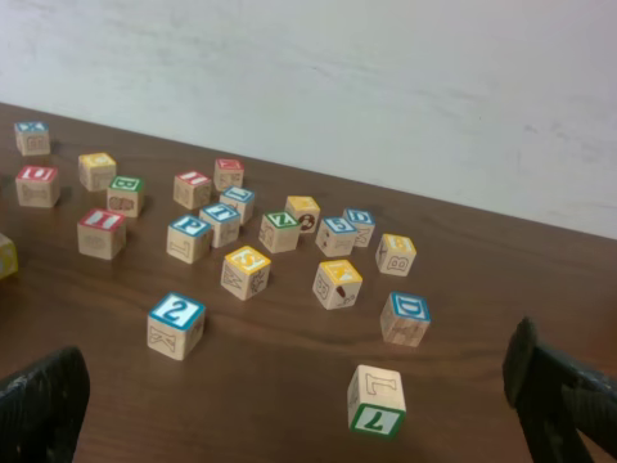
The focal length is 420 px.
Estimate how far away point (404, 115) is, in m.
0.569
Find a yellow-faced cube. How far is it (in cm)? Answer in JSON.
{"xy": [246, 270], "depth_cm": 34.3}
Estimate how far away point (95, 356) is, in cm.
28.1
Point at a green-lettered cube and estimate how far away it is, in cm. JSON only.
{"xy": [377, 409], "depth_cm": 26.0}
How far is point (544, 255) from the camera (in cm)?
54.3
